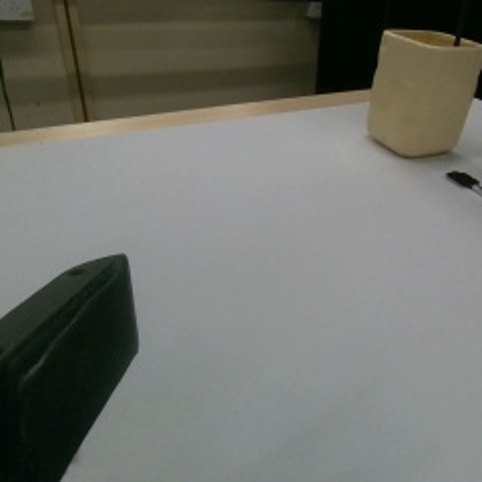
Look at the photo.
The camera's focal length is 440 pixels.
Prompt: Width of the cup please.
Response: 96 millimetres

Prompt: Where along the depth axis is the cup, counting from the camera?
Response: 400 millimetres

